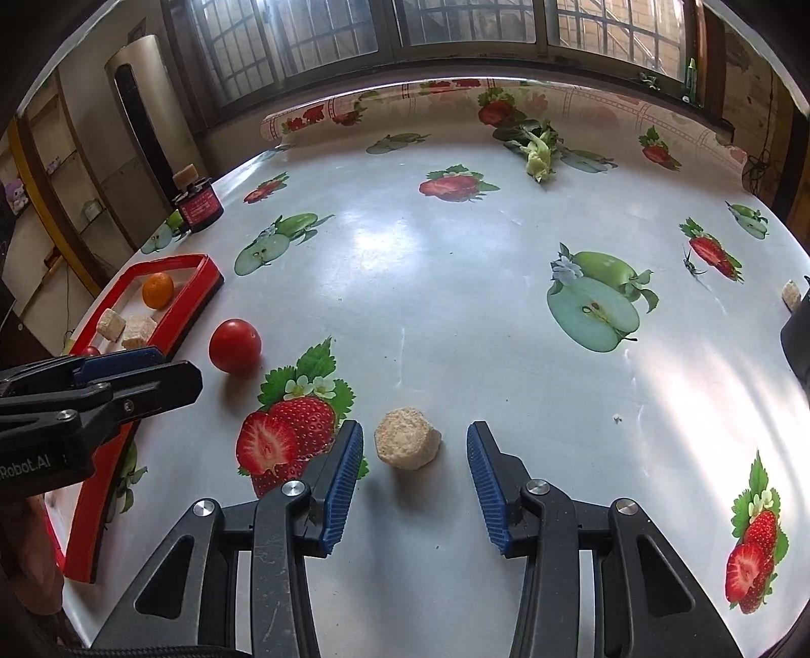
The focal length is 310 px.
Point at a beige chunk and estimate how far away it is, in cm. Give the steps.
Location: (408, 438)
Endpoints: (382, 418), (428, 463)
Size in pixels = sqrt((428 - 382)^2 + (463 - 418)^2) = 64 px
Real size: about 2.6 cm
Depth = focal length * real size / size in pixels = 310 * 2.6 / 64 = 12.6 cm
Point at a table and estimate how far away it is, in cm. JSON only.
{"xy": [456, 283], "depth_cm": 18.6}
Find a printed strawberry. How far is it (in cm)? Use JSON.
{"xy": [289, 430], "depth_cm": 14.4}
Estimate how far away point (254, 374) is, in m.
0.168
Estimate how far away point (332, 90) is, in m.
1.021
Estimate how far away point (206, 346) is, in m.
0.190
